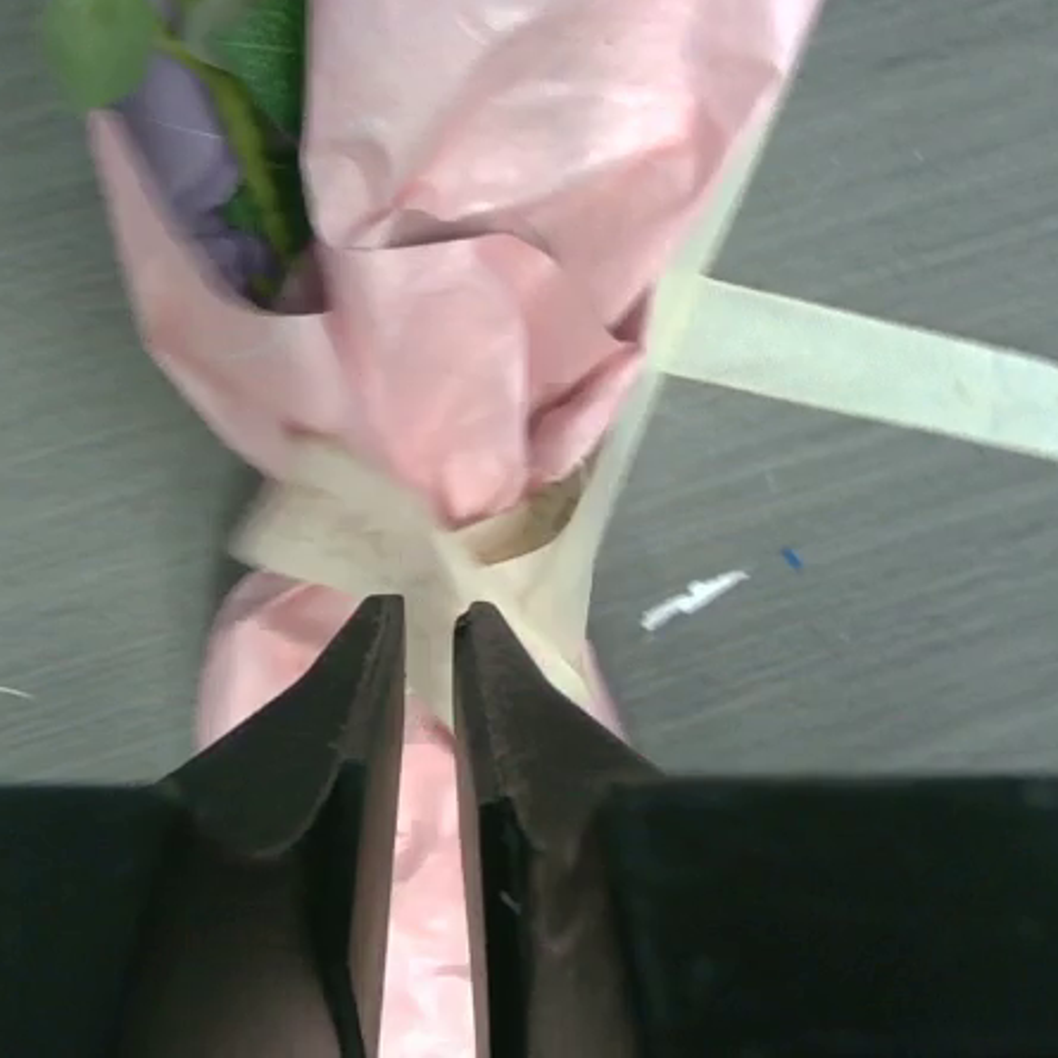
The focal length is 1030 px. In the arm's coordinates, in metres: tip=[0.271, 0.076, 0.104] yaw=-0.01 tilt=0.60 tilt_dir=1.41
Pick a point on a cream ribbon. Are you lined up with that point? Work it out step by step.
Cream ribbon: pixel (341, 533)
Where the gripper would land if lowered straight down: (399, 514)
Error right in the image ~ -0.011 m
Error up in the image ~ -0.005 m
Image right, in the arm's axes = (cos(yaw), sin(yaw)) = (cos(-0.01), sin(-0.01)) = (1.000, -0.010)
Image up, in the arm's axes = (-sin(yaw), cos(yaw)) = (0.010, 1.000)
Move = error right * image right + error up * image up = -0.011 * (1.000, -0.010) + (-0.005) * (0.010, 1.000) = (-0.011, -0.005) m
Target = tip + move = (0.271, 0.076) + (-0.011, -0.005) = (0.260, 0.071) m
Length of the move = sqrt((-0.011)**2 + (-0.005)**2) = 0.012 m
Lined up (within 0.02 m)? 0.012 < 0.02, so yes
